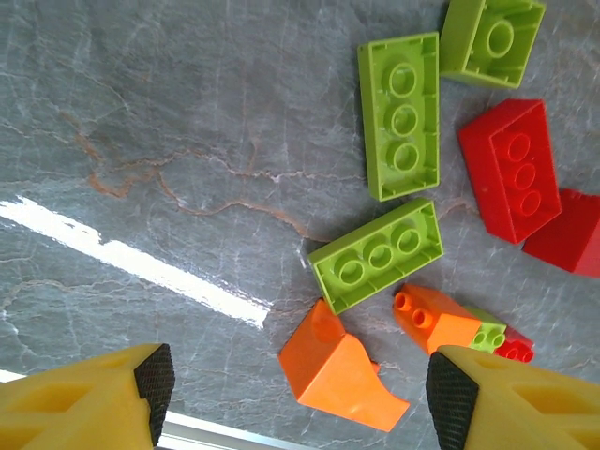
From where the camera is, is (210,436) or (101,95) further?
(210,436)

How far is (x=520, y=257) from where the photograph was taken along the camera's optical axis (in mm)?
226

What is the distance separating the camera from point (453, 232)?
200 mm

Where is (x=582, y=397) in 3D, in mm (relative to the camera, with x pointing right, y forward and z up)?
(50, 64, -30)

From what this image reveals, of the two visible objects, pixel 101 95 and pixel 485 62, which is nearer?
pixel 101 95

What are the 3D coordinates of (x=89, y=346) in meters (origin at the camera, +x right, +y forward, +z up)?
(-0.087, 0.154, -0.051)

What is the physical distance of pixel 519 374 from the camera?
2.86 inches

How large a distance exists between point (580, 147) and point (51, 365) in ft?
0.959

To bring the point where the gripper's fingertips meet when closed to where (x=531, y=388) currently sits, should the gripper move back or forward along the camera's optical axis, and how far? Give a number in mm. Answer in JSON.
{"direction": "back", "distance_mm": 25}

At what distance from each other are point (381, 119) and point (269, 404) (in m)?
0.156

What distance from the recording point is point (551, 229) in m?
0.210

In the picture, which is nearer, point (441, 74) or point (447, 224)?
point (441, 74)

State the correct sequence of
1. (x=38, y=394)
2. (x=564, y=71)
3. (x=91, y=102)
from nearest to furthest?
(x=38, y=394) → (x=91, y=102) → (x=564, y=71)

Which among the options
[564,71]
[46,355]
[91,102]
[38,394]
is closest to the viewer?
[38,394]

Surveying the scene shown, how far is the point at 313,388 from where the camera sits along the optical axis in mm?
161

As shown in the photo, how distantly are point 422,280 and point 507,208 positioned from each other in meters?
0.058

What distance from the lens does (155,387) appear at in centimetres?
8.4

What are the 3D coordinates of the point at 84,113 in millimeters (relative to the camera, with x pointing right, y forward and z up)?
(-73, 126, 39)

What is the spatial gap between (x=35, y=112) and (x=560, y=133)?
0.247 meters

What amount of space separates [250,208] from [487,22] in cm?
12.0

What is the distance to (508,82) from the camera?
155mm

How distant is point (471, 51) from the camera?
0.142 meters

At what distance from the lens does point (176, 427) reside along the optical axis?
18.4cm

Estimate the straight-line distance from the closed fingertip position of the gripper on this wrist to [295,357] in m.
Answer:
0.087

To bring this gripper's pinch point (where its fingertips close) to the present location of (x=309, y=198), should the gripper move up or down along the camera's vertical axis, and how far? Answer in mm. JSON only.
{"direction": "up", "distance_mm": 47}

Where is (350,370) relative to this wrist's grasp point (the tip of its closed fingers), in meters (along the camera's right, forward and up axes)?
(0.023, 0.071, -0.030)

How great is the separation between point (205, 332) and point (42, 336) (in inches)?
2.55
